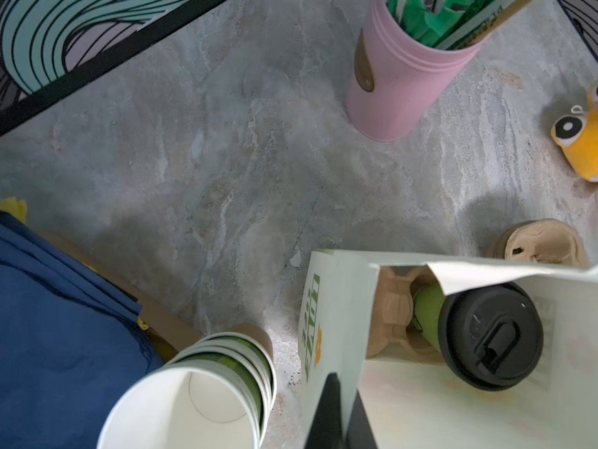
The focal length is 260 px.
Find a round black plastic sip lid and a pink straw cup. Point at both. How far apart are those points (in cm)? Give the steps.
Round black plastic sip lid: pixel (489, 328), depth ≈ 19.5 cm
Pink straw cup: pixel (402, 72), depth ≈ 23.1 cm
Gap across the image ≈ 20.9 cm
Depth gap = 23.1 - 19.5 = 3.6 cm
Distance = √(gap across the image² + depth gap²) = √(20.9² + 3.6²) = 21.2 cm
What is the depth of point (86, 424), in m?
0.250
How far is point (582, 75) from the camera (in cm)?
40.7
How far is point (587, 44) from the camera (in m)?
0.459
